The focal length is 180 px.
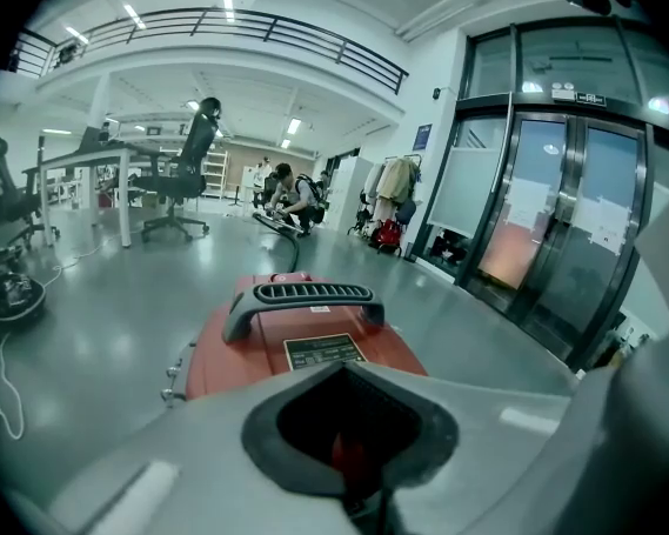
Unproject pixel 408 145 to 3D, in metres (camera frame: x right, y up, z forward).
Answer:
(1.163, 1.960, 2.375)

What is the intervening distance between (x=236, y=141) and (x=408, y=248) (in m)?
6.68

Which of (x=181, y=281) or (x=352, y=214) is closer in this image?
(x=181, y=281)

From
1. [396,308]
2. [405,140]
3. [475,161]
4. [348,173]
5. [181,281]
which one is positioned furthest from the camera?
[348,173]

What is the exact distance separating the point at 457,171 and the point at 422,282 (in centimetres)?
172.8

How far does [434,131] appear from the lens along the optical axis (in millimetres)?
1928

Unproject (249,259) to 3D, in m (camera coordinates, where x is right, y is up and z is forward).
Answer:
(-0.610, 0.062, 1.207)

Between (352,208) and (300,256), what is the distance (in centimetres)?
238.0

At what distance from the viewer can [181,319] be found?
21.71 inches

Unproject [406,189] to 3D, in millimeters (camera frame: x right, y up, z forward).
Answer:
(938, 1031, 2128)

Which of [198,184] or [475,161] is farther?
[475,161]

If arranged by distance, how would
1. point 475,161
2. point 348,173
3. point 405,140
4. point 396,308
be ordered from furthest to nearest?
point 348,173
point 405,140
point 475,161
point 396,308

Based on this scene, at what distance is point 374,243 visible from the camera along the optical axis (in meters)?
2.70

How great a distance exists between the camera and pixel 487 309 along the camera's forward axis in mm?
1419

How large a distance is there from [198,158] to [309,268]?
127.8 cm

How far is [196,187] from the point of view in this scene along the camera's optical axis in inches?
45.91

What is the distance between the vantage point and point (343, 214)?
3.51 metres

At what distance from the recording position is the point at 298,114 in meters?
3.37

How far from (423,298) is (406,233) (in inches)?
55.05

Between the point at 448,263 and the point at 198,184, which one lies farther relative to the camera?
the point at 448,263

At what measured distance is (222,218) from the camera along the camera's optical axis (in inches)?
86.31

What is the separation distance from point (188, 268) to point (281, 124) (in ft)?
16.14

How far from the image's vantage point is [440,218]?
88.95 inches
